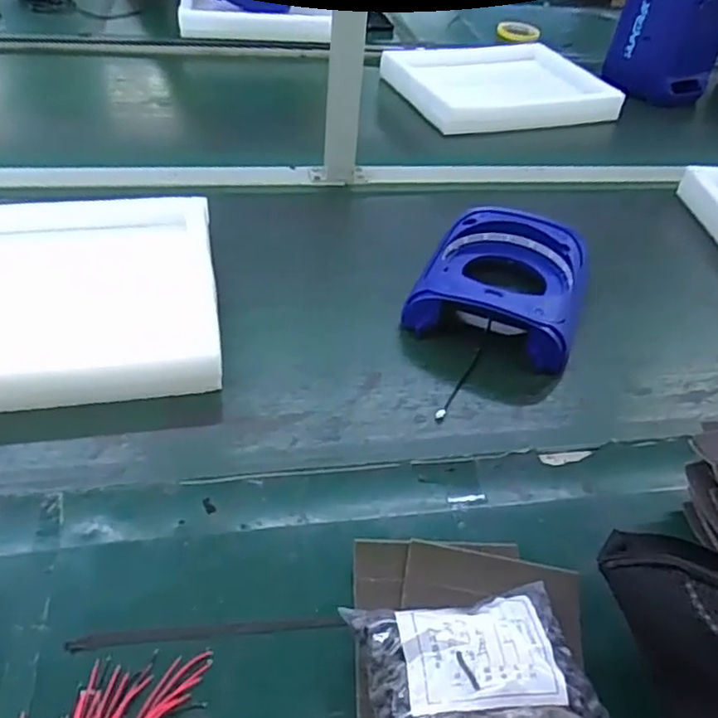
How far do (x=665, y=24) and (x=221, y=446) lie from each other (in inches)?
40.69

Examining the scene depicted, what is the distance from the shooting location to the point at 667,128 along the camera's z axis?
1.206m

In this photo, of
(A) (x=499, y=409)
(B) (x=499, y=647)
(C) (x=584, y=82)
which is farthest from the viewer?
(C) (x=584, y=82)

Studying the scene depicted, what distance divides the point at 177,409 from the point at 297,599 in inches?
8.58

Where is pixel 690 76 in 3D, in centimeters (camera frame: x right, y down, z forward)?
(58.1, -49.5, 116.4)

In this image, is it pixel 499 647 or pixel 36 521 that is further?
pixel 36 521

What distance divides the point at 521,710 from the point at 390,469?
0.720 ft

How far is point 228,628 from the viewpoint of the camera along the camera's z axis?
0.440m

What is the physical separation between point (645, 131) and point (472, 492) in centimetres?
92.3

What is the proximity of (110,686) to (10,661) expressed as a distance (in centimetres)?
6.7

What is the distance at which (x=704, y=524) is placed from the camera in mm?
516

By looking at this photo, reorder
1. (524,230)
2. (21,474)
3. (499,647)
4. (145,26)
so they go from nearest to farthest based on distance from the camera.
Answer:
1. (499,647)
2. (21,474)
3. (524,230)
4. (145,26)

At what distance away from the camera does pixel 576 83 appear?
3.714 ft

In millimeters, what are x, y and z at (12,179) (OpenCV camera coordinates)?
(-429, -222, 821)

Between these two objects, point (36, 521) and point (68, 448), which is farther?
point (68, 448)

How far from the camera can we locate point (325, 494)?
523 millimetres

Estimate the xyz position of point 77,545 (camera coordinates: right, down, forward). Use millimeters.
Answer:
(-202, 134, 477)

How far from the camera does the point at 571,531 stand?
1.682 feet

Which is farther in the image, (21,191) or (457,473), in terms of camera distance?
(21,191)

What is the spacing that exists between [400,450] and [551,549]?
0.143m

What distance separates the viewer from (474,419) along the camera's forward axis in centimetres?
60.8

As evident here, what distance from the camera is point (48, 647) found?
0.419m

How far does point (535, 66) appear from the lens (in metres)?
1.170
